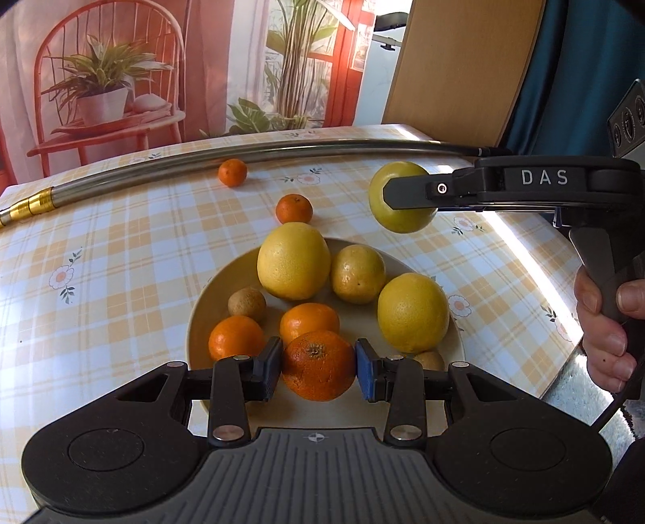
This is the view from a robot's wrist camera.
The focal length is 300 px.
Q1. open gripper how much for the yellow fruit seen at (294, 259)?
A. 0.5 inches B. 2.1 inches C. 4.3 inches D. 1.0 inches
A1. B. 2.1 inches

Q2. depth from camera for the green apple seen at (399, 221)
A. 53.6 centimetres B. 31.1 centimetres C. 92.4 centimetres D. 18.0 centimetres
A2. D. 18.0 centimetres

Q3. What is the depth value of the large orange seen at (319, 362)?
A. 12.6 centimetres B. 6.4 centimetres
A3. A. 12.6 centimetres

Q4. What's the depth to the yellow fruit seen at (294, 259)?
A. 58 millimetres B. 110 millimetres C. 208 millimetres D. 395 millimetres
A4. C. 208 millimetres

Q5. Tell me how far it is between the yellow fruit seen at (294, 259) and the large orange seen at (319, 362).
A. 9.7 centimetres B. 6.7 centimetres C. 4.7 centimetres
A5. A. 9.7 centimetres

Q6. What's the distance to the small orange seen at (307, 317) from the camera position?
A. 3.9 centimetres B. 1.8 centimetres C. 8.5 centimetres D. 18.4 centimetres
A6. D. 18.4 centimetres

